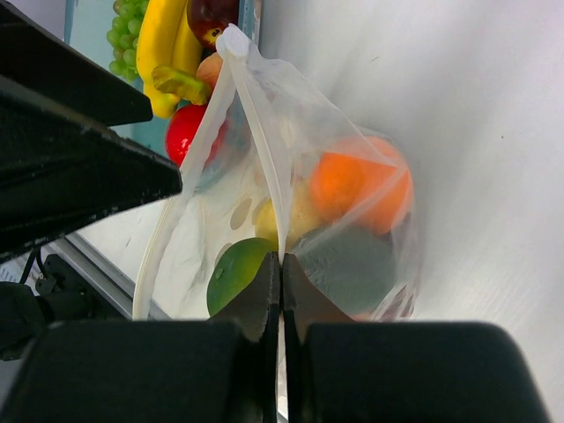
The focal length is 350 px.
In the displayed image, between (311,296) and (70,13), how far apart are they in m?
0.497

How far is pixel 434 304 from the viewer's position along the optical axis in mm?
340

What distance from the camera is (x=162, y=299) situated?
18.08 inches

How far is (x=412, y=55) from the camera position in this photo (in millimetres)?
348

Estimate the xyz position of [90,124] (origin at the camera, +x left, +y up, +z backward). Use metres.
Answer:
(0.065, 0.030, -0.114)

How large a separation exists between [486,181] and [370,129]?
0.123m

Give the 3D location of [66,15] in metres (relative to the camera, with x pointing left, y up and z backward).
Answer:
(0.265, 0.242, -0.413)

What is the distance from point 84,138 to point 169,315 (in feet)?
1.276

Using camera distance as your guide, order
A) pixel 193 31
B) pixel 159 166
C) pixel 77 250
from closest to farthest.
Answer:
pixel 159 166 < pixel 193 31 < pixel 77 250

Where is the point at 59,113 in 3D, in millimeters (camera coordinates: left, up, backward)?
(71, 32, -108)

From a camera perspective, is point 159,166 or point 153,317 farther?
point 153,317

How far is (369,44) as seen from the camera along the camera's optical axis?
364 mm

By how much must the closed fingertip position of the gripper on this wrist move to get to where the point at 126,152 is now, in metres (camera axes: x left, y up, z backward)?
(0.054, 0.041, 0.030)

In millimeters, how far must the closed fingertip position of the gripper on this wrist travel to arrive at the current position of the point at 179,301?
341

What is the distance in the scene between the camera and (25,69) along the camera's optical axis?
160 mm

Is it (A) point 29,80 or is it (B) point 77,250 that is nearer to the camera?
(A) point 29,80

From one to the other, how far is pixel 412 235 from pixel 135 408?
33.8 cm

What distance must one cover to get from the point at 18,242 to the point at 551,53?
40.8 cm

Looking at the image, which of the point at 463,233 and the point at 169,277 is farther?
the point at 169,277

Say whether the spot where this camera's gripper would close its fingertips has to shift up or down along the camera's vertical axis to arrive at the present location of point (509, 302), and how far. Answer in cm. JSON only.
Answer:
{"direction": "down", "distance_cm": 6.2}

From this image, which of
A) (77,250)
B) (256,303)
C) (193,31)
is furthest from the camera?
(77,250)

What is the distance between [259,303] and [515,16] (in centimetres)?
37.6

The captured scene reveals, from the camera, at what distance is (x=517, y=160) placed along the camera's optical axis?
12.38 inches

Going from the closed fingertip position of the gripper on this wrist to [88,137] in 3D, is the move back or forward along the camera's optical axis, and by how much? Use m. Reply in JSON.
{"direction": "back", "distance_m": 0.037}

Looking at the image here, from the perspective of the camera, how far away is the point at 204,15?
1.170ft

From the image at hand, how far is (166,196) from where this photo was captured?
0.138m

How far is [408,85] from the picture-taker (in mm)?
349
